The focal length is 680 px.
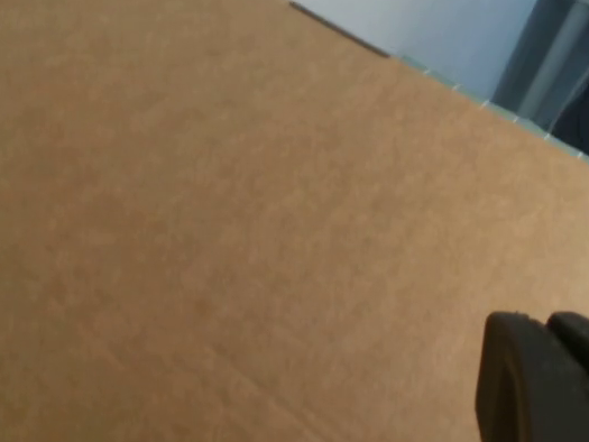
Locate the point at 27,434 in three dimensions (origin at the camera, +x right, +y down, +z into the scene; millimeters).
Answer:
(-67, 53, 170)

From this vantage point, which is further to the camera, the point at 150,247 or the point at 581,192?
the point at 581,192

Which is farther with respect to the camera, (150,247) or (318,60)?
(318,60)

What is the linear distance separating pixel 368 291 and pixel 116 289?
80mm

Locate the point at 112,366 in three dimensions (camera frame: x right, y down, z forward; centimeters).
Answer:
(-5.0, 4.0, 18.7)

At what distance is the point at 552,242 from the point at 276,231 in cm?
10.2

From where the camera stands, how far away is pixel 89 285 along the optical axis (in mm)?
202

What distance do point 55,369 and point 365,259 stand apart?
0.104 metres

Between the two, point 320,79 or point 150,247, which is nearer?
point 150,247

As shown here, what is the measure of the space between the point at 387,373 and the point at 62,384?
3.61 inches

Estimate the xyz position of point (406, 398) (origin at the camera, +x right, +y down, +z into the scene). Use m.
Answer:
(0.032, 0.051, 0.198)

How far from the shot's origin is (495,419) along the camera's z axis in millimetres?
109

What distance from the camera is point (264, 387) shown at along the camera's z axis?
7.54 inches

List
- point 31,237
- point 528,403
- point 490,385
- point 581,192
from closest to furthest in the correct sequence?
1. point 528,403
2. point 490,385
3. point 31,237
4. point 581,192

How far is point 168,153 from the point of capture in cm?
24.7

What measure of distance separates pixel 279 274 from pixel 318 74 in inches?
4.47

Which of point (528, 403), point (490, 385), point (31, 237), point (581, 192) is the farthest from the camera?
point (581, 192)

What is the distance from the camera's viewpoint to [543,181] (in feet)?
0.895

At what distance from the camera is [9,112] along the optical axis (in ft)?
0.815

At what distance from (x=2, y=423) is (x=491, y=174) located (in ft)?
0.635

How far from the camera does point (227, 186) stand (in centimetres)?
24.1

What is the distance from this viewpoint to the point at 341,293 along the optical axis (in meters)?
0.219

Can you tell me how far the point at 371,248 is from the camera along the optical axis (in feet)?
0.767
